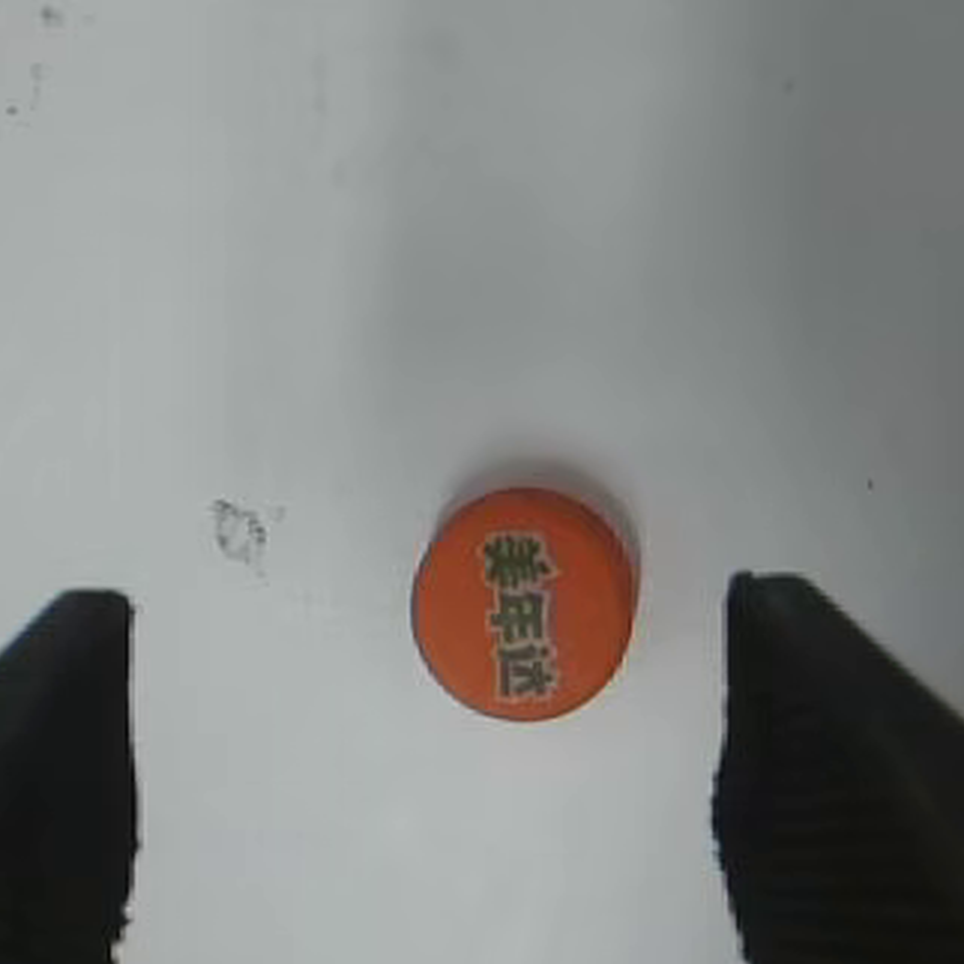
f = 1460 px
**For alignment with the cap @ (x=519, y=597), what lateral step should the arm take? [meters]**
Right by 0.012m

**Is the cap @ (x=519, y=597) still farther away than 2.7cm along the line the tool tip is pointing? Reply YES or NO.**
YES

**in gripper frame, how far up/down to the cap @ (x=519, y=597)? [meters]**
Down by 0.026m

